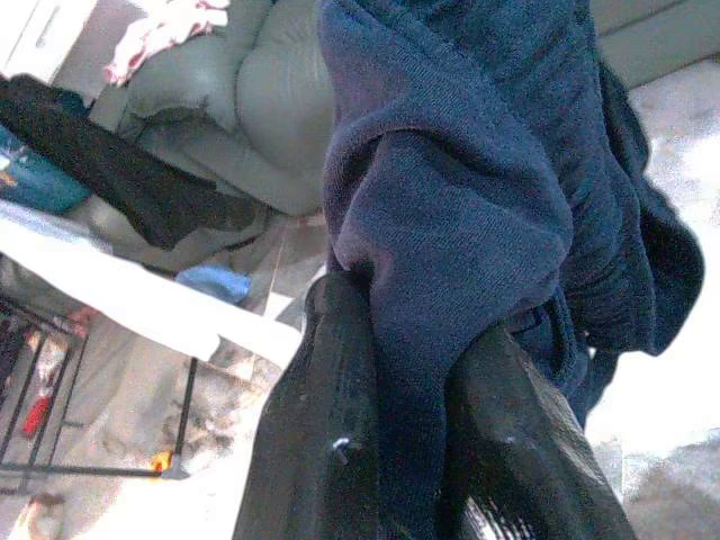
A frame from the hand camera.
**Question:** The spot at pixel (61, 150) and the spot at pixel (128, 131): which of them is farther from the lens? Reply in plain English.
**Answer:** Probably the spot at pixel (128, 131).

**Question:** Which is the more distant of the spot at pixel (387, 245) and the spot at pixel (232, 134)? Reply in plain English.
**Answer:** Farther: the spot at pixel (232, 134)

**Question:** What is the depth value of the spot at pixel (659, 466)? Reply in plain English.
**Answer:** 66.4 cm from the camera.

